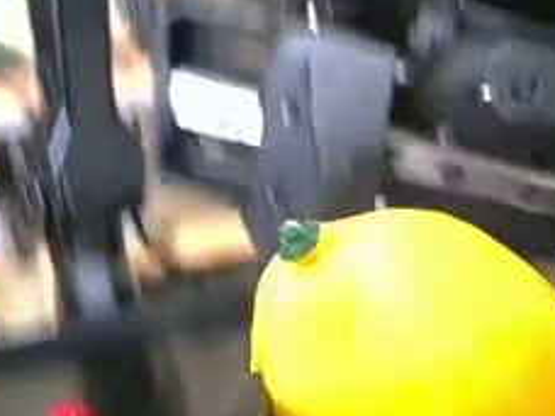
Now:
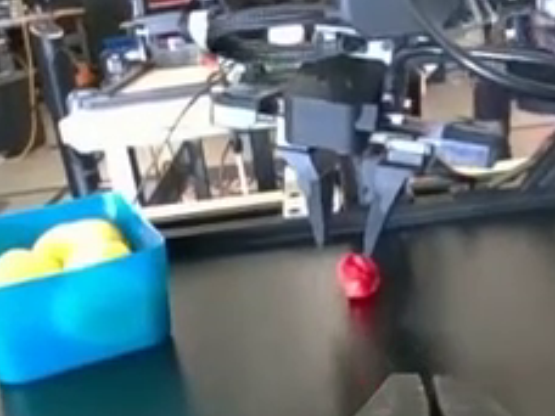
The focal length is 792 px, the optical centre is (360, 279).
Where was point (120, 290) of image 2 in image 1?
out of view
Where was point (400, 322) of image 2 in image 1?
out of view
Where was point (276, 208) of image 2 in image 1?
out of view
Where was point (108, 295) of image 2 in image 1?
out of view
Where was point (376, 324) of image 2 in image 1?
out of view
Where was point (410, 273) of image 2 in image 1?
out of view
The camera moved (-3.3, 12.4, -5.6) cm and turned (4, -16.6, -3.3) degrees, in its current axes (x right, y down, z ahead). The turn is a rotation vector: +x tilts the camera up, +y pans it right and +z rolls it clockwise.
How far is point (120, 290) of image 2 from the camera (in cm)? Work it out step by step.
Match in image 1: out of view, so can't triangulate
Depth ≈ 47.5 cm
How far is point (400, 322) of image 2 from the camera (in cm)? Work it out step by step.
Match in image 1: out of view, so can't triangulate
Depth ≈ 48.6 cm
